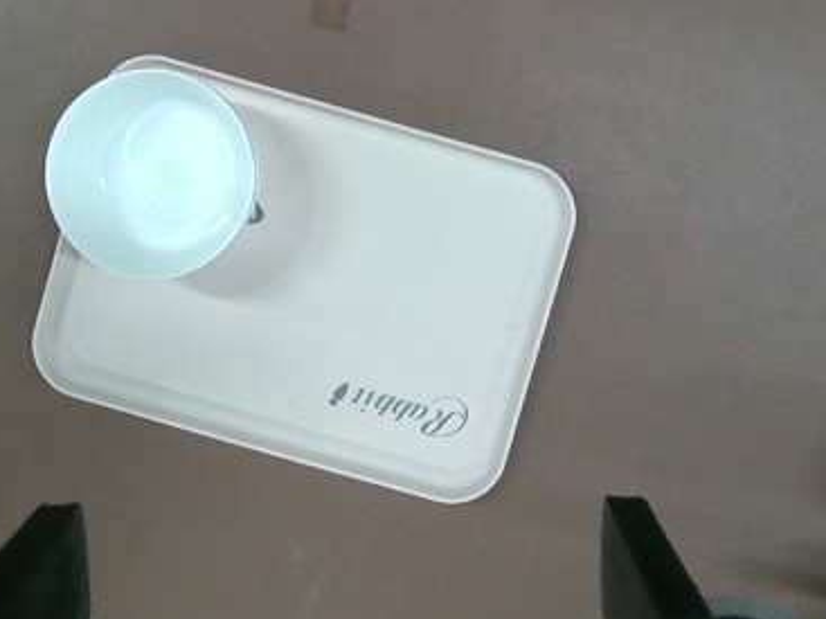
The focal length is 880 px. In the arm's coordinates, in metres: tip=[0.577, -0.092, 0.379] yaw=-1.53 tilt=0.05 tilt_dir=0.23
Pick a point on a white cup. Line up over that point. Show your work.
White cup: at (149, 154)
Spot straight below the gripper: (394, 265)
Offset right in the image: about -0.148 m
Offset up in the image: about 0.073 m
Image right, in the arm's axes = (cos(yaw), sin(yaw)) = (cos(-1.53), sin(-1.53)) = (0.041, -0.999)
Image up, in the arm's axes = (-sin(yaw), cos(yaw)) = (0.999, 0.041)
Move = offset right * image right + offset up * image up = -0.148 * (0.041, -0.999) + 0.073 * (0.999, 0.041) = (0.067, 0.151) m
Goal = tip + move = (0.577, -0.092) + (0.067, 0.151) = (0.644, 0.059) m
Distance to move = sqrt(0.067^2 + 0.151^2) = 0.165 m
Lined up before moving (within 0.02 m)? 0.165 >= 0.02, so no
